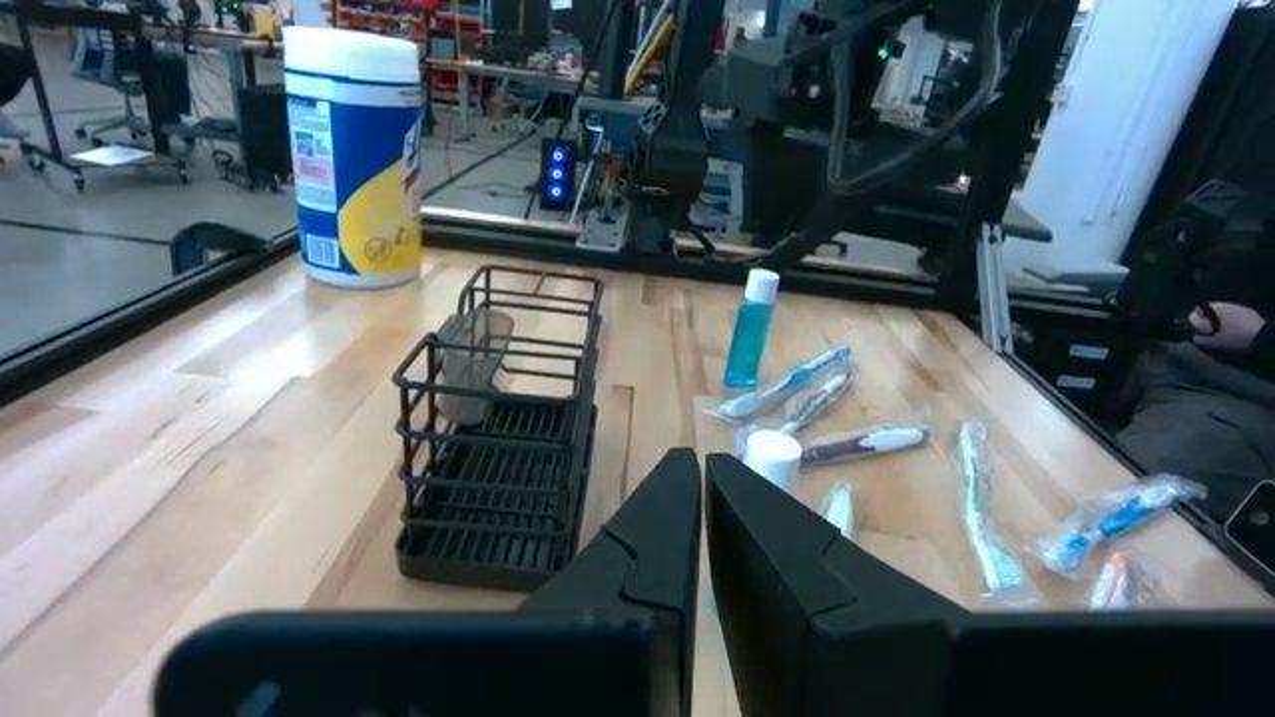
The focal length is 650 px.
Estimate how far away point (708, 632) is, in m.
0.313
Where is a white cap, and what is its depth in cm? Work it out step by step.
Position in the image: (771, 449)
Edge pixels: (746, 445), (797, 467)
Size in pixels = sqrt((797 - 746)**2 + (467 - 445)**2) = 56 px
Physical size ~ 2.3 cm
Depth = focal length * physical size / size in pixels = 650 * 2.3 / 56 = 26.7 cm
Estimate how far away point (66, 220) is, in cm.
303.3
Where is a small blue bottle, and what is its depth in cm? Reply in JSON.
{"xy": [764, 279], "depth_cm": 49.3}
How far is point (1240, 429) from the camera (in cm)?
106.3
